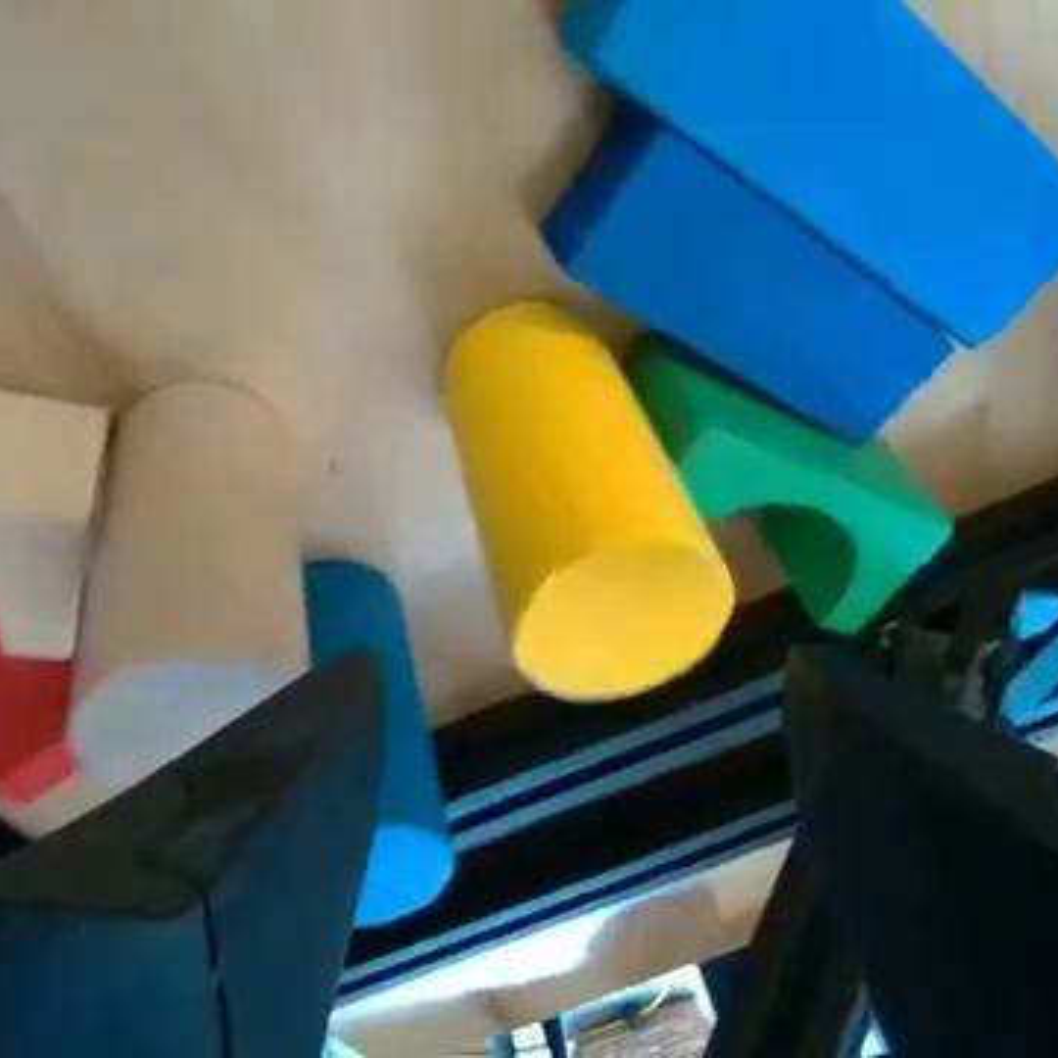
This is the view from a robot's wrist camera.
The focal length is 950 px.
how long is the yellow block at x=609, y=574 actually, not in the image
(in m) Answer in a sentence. Lengthwise, the yellow block at x=609, y=574 comes in at around 0.063 m.
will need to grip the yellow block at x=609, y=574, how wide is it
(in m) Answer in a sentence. Side to side, the width of the yellow block at x=609, y=574 is about 0.029 m.
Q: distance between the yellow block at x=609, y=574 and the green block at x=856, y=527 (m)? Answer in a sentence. From the yellow block at x=609, y=574 to the green block at x=856, y=527 it is 0.068 m.
